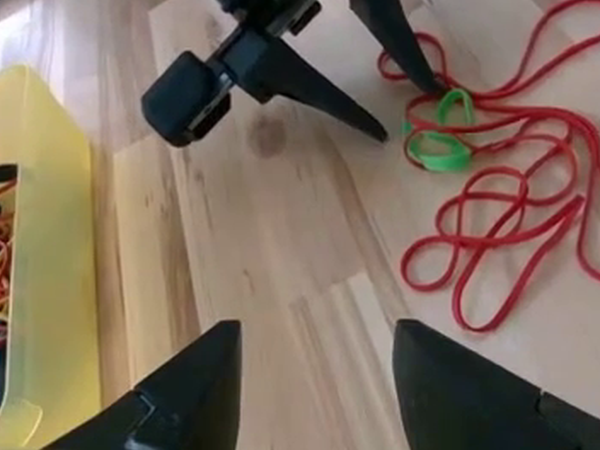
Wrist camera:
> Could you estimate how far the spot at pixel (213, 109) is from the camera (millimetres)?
The camera sees the spot at pixel (213, 109) at a depth of 272 millimetres.
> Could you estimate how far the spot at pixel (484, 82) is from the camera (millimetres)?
The camera sees the spot at pixel (484, 82) at a depth of 274 millimetres.
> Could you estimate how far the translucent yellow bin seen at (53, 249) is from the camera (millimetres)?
The camera sees the translucent yellow bin seen at (53, 249) at a depth of 283 millimetres.
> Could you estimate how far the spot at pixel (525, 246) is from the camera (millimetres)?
The camera sees the spot at pixel (525, 246) at a depth of 222 millimetres.
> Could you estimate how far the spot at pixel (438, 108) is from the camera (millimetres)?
The camera sees the spot at pixel (438, 108) at a depth of 273 millimetres.
